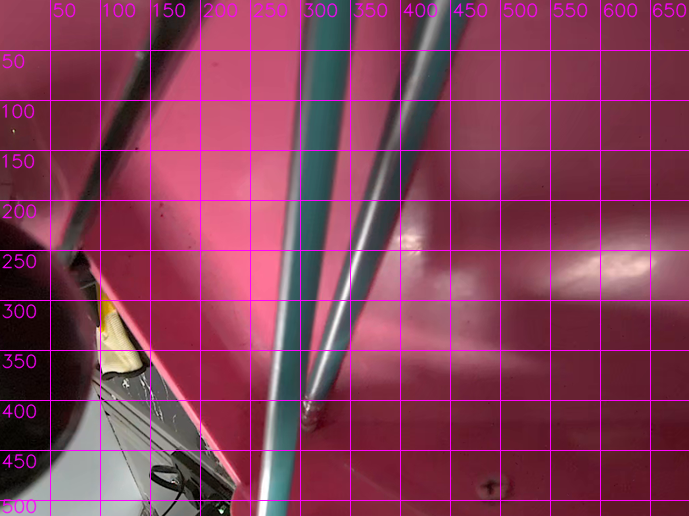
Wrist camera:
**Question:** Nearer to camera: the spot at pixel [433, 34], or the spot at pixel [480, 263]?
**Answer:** The spot at pixel [433, 34]

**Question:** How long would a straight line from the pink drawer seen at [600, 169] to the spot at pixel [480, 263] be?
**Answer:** 2.5 cm

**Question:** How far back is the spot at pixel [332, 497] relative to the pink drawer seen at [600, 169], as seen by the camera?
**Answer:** 3.9 cm

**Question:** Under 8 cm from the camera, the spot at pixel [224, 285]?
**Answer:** No

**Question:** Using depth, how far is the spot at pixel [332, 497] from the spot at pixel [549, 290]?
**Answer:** 6.9 cm

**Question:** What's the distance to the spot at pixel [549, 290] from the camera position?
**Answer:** 8.9 cm

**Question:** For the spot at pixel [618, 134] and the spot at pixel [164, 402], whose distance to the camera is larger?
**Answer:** The spot at pixel [164, 402]

